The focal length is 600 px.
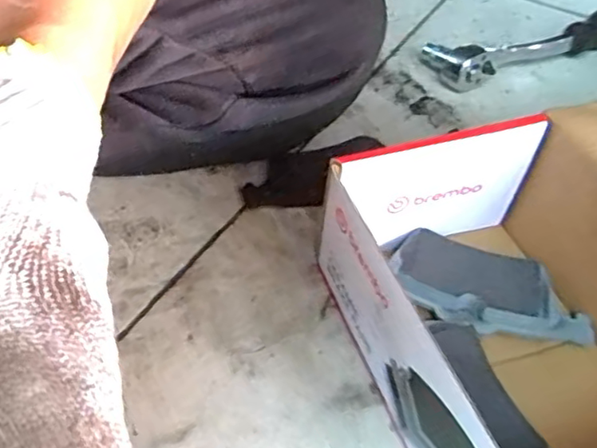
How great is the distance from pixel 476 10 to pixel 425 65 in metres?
0.11

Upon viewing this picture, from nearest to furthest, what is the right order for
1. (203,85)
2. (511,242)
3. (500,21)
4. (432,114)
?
(203,85) < (511,242) < (432,114) < (500,21)

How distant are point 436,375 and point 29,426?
16.1 centimetres

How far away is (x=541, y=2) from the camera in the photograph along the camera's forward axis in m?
0.56

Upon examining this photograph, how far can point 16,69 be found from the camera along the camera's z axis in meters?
0.16

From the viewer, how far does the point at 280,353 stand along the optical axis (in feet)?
1.02

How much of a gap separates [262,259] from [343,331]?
63mm

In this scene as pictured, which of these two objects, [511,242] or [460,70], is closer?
[511,242]

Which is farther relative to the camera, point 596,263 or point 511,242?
point 511,242

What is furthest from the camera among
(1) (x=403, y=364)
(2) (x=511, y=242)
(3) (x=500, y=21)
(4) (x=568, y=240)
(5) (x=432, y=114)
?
(3) (x=500, y=21)

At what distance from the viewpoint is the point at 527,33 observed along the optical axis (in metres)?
0.53

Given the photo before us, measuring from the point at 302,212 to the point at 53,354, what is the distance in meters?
0.27

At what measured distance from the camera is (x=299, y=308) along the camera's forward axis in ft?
1.09

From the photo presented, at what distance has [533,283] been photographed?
326mm

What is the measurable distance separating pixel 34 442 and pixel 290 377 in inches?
8.10

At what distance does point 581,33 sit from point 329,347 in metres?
0.35

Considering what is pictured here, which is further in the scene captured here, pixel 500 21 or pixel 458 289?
pixel 500 21

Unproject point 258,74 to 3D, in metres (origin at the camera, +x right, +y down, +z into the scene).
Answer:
(-0.020, -0.076, 0.303)

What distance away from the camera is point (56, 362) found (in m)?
0.11

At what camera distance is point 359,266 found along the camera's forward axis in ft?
0.92

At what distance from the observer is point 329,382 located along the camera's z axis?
0.999 feet

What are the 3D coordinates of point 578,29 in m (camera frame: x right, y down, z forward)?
(0.223, -0.156, 0.501)

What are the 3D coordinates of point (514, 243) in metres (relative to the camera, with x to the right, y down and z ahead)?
(0.127, 0.011, 0.370)
